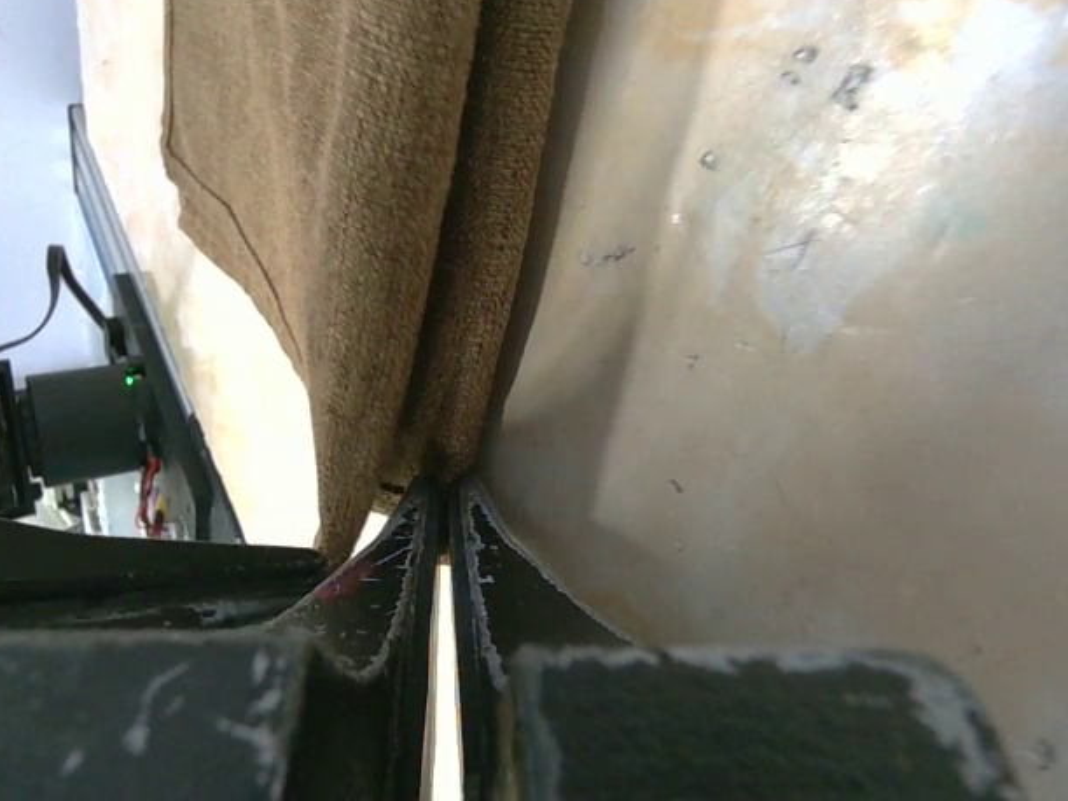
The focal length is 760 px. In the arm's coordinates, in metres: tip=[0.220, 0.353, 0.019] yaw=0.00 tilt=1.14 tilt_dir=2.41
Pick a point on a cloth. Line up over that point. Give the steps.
Cloth: at (362, 74)
Spot straight below the gripper: (449, 490)
Gap right in the picture ≈ 0.013 m, after correcting for the viewing angle (in raw pixels, the point is left of the landing spot)
Gap up in the picture ≈ 0.073 m
Picture right, in the arm's axes = (cos(yaw), sin(yaw)) = (cos(0.00), sin(0.00)) = (1.000, 0.000)
Picture up, in the arm's axes = (-sin(yaw), cos(yaw)) = (0.000, 1.000)
Move = gap right * picture right + gap up * picture up = 0.013 * (1.000, 0.000) + 0.073 * (0.000, 1.000) = (0.013, 0.073) m
Target = tip + move = (0.220, 0.353) + (0.013, 0.073) = (0.233, 0.426) m
Length of the move = sqrt(0.013^2 + 0.073^2) = 0.074 m
Already lined up (within 0.02 m)? 0.074 >= 0.02, so no
